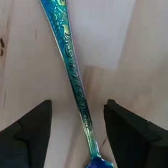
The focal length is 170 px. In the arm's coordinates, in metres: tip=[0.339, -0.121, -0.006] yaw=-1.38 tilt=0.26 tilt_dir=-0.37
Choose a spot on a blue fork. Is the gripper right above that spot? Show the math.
Blue fork: at (67, 52)
Going straight down, the gripper lands at: (76, 106)
Error right in the picture ≈ -0.007 m
Error up in the picture ≈ 0.035 m
Picture right, in the arm's axes = (cos(yaw), sin(yaw)) = (cos(-1.38), sin(-1.38)) = (0.190, -0.982)
Picture up, in the arm's axes = (-sin(yaw), cos(yaw)) = (0.982, 0.190)
Move = error right × picture right + error up × picture up = -0.007 × (0.190, -0.982) + 0.035 × (0.982, 0.190) = (0.033, 0.014) m
Goal = tip + move = (0.339, -0.121) + (0.033, 0.014) = (0.372, -0.107) m
Length of the move = √(0.033² + 0.014²) = 0.036 m
Lined up (within 0.02 m)? 0.036 ≥ 0.02, so no
